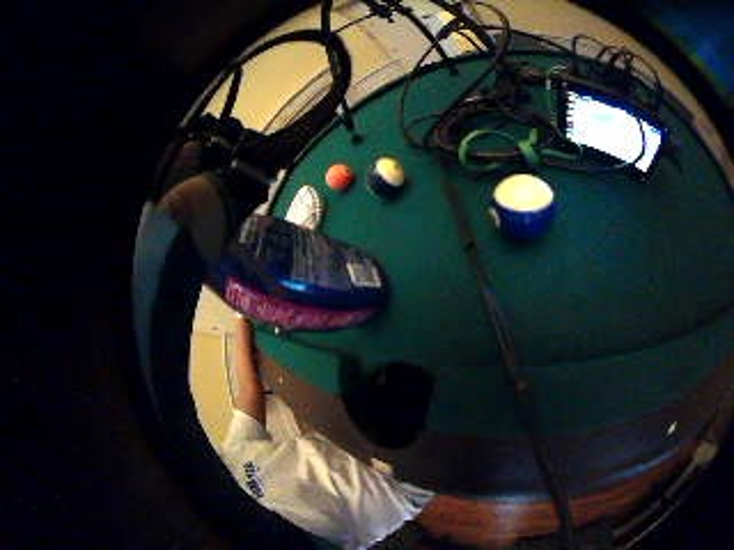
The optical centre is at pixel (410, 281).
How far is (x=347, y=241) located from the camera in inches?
11.65

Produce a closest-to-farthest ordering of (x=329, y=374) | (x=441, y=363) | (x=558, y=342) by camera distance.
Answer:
(x=558, y=342) < (x=441, y=363) < (x=329, y=374)

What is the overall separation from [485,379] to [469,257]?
0.117 meters

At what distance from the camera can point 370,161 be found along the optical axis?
1.119 ft

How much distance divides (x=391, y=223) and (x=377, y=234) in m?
0.028

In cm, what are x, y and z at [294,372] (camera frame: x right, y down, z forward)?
(-21.1, 16.5, 25.2)

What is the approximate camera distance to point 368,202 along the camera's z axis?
29.3 cm

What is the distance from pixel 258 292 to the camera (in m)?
0.094

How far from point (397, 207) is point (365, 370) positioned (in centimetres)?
23.5

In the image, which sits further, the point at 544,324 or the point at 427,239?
the point at 427,239

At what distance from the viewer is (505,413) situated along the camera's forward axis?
0.089 metres

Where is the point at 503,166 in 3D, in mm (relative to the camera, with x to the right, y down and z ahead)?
(115, -144, 173)

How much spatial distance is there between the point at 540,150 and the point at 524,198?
0.463ft

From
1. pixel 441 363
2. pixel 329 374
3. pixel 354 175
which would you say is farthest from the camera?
pixel 354 175

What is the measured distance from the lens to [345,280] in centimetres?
16.4

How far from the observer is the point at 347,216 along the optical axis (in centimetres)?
31.8

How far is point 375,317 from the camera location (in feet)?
0.723

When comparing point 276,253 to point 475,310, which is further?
point 475,310

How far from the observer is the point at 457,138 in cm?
21.3

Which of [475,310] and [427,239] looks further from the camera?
[427,239]

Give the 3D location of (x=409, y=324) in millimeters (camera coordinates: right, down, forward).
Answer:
(-2, 48, 193)

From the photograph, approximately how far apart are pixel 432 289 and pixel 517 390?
12.8 cm

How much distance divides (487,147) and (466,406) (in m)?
0.307
